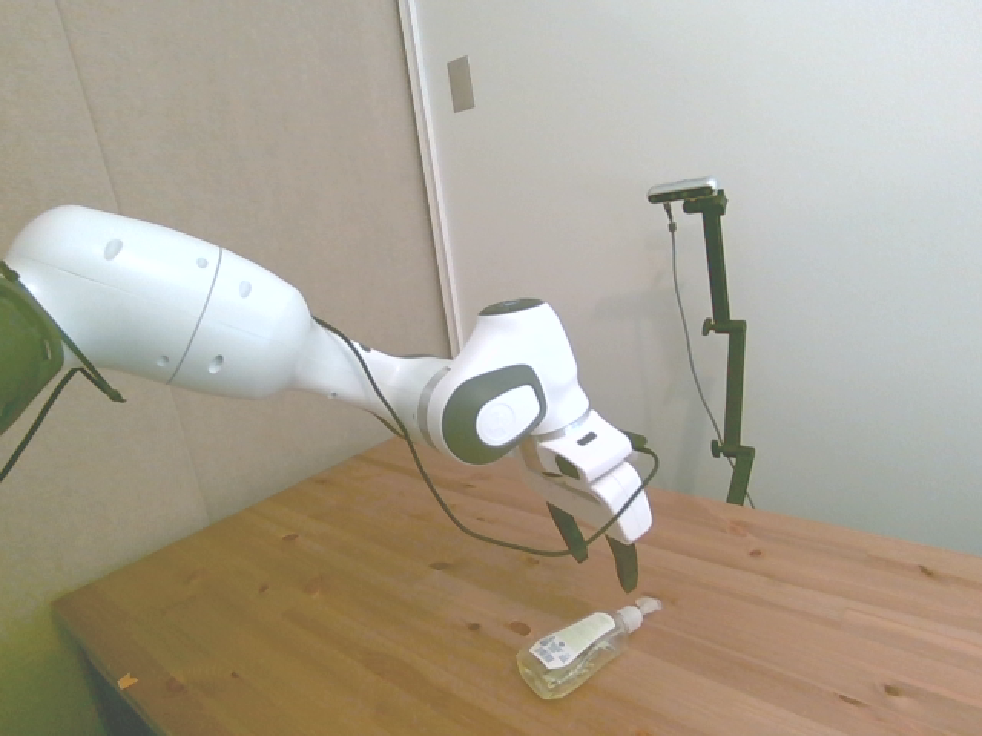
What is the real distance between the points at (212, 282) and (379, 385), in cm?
22.2
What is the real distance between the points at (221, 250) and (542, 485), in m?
0.433
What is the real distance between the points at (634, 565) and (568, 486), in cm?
11.4
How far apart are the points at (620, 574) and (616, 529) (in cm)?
8.8
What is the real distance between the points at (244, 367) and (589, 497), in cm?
36.4
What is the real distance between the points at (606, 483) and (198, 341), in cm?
37.7
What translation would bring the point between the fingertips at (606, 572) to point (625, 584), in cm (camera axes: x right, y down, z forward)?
1.0, -0.4, -5.2
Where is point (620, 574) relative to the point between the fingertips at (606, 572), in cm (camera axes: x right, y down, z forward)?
0.5, -1.7, -5.5
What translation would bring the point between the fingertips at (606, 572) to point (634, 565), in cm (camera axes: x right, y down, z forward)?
2.0, -2.7, -5.4
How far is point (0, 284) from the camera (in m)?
0.345
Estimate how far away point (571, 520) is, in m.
0.729
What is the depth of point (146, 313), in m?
0.393
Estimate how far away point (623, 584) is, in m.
0.664
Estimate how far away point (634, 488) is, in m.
0.586
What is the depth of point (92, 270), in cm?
37.9
